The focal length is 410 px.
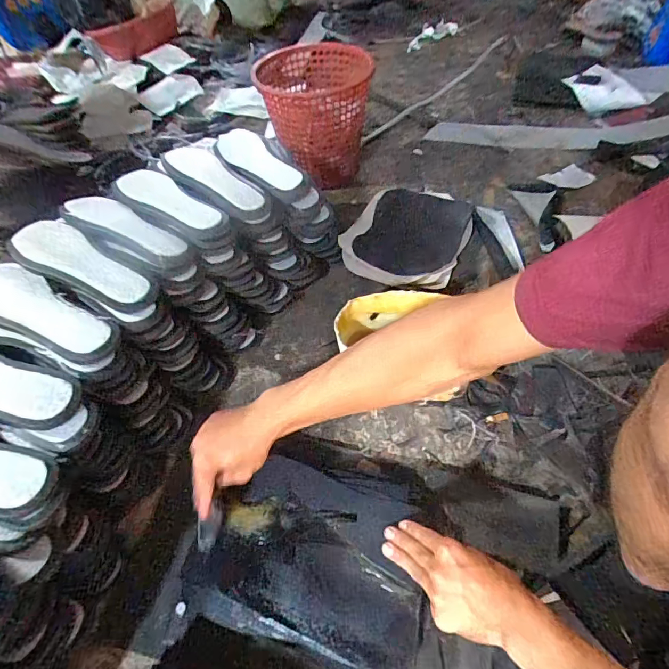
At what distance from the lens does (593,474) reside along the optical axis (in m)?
0.554

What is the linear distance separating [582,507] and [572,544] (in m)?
0.053

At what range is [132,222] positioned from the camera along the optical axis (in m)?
0.583

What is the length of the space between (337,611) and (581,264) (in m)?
0.419

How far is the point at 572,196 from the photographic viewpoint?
0.917 metres

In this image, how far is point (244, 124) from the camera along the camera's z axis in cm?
130.1

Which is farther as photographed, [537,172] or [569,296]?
[537,172]

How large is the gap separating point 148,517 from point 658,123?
4.428ft

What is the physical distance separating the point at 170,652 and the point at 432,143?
1.153 meters

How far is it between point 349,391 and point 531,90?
1222 millimetres

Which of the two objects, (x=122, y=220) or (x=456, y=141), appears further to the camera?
(x=456, y=141)

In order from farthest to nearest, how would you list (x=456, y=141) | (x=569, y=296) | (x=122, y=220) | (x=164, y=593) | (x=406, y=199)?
(x=456, y=141), (x=406, y=199), (x=122, y=220), (x=164, y=593), (x=569, y=296)

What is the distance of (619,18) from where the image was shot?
1309 mm

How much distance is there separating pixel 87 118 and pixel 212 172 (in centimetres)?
75.6

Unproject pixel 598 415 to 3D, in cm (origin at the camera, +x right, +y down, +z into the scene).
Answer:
(38.3, 11.8, 59.8)

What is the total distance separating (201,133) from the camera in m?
1.235

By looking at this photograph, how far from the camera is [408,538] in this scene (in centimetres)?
46.5

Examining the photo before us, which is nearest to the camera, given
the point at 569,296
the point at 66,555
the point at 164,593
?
the point at 569,296

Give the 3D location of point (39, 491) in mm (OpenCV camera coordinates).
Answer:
(-278, 148, 389)

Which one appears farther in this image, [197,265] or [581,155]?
[581,155]

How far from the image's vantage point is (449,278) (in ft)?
2.524

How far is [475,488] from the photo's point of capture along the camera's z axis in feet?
1.840

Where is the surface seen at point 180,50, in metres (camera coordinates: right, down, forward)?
(-0.510, -0.944, 1.372)
